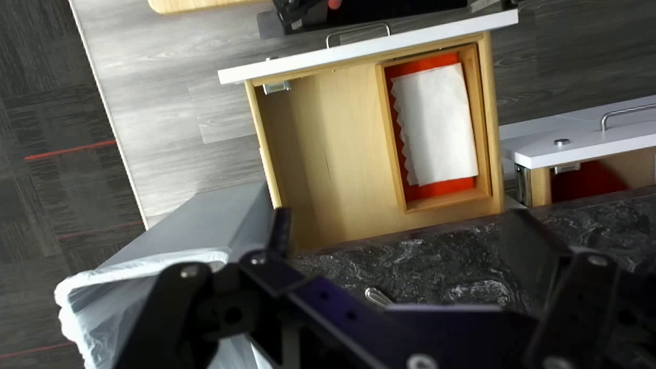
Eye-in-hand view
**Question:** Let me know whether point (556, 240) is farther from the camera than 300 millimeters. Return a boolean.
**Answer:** false

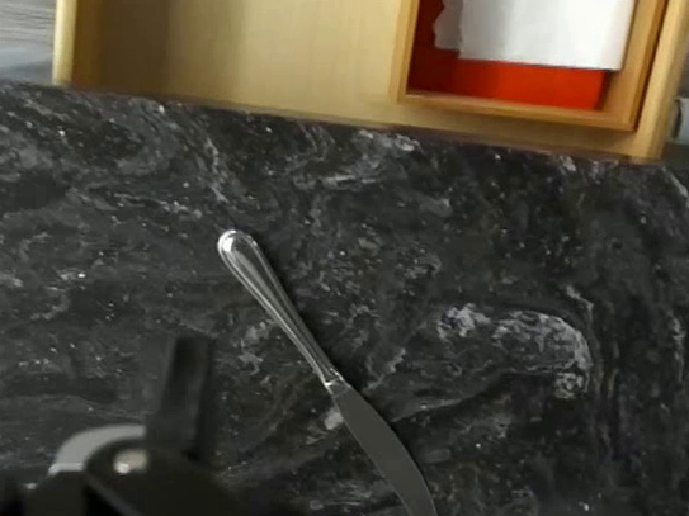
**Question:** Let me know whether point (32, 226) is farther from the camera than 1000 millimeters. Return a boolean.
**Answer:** false

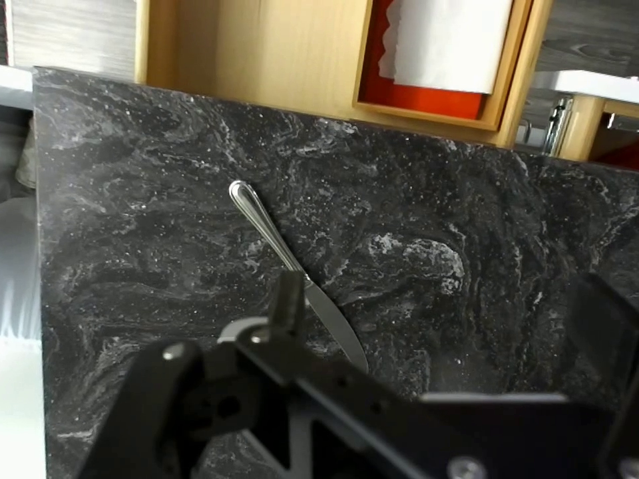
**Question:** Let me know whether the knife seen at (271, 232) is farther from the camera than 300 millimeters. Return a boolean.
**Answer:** true

